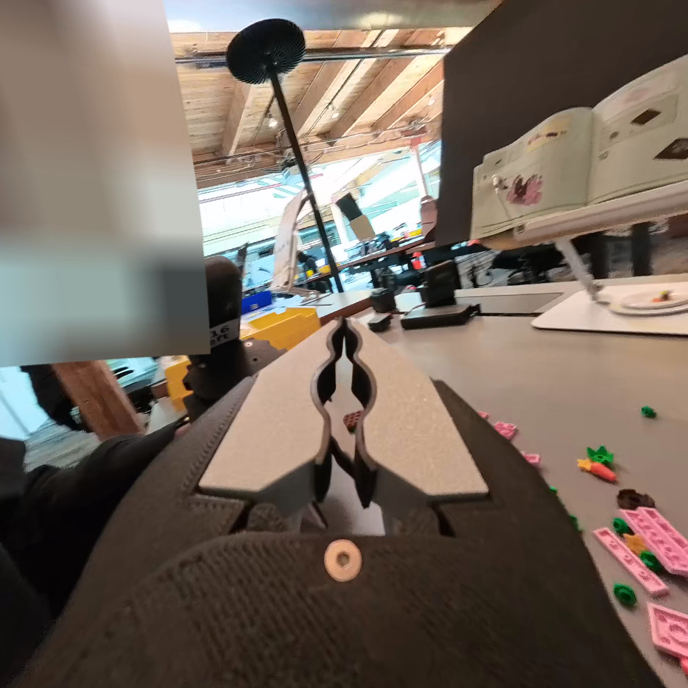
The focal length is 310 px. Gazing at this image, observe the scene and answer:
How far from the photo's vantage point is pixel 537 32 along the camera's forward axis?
1.186ft

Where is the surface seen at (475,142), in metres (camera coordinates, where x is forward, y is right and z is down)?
(0.431, 0.183, -0.277)

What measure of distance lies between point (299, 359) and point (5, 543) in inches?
12.56

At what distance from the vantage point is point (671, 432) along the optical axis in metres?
0.208

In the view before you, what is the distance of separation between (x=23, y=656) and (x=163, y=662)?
251 mm

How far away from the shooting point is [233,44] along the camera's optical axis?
4.699 ft

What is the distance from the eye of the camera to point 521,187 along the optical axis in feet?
1.222

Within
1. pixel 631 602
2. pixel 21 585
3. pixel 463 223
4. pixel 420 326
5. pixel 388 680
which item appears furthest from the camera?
pixel 420 326

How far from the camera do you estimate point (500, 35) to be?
397 millimetres

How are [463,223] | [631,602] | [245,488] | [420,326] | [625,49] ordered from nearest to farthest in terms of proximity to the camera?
1. [245,488]
2. [631,602]
3. [625,49]
4. [463,223]
5. [420,326]

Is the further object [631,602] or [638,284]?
[638,284]

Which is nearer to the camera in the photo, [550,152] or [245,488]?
[245,488]

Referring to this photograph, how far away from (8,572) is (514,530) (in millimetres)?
306

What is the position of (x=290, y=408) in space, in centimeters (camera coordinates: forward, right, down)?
(8.4, -1.5, 1.8)

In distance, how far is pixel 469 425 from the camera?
0.079 m

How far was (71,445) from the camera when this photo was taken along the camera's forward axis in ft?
10.215

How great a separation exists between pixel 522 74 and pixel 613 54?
0.095 m

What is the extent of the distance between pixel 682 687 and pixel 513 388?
227 mm

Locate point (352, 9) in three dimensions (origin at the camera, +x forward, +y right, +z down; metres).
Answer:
(2.395, 0.064, -2.548)

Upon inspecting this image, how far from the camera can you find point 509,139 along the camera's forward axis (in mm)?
392

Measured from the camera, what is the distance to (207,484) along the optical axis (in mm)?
65

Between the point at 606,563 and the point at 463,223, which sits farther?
the point at 463,223

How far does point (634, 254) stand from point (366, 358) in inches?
84.83
